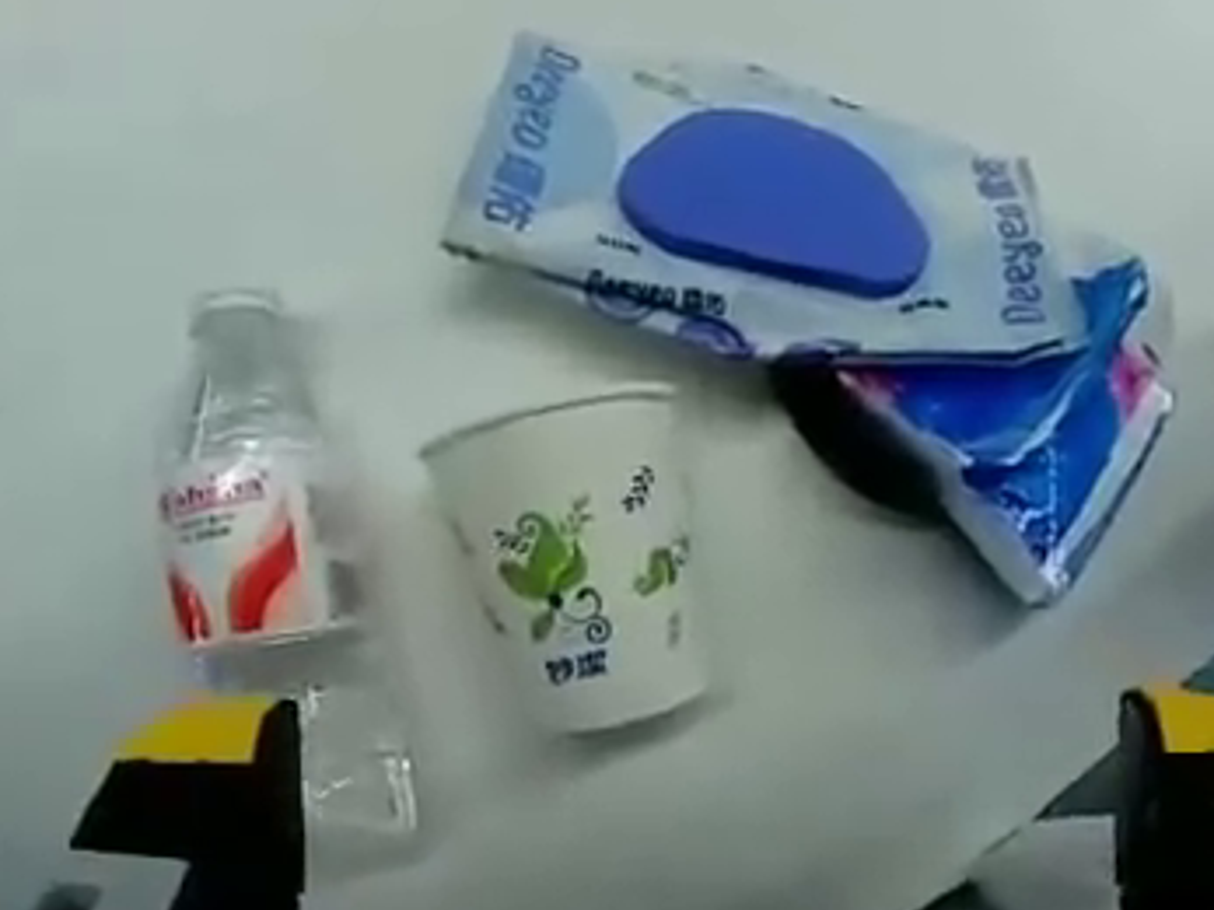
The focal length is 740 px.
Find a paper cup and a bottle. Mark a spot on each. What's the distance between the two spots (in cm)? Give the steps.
Paper cup: pixel (558, 495), depth ≈ 17.0 cm
Bottle: pixel (260, 502), depth ≈ 15.9 cm
Gap in the image plane ≈ 7.7 cm
Depth gap = 17.0 - 15.9 = 1.1 cm
Total distance = sqrt(gap in the image plane^2 + depth gap^2) = sqrt(7.7^2 + 1.1^2) = 7.8 cm
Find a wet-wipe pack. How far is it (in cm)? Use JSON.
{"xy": [722, 204], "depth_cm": 24.2}
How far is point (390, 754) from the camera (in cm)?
19.1
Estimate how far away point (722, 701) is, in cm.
21.8
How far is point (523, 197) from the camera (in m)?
0.223
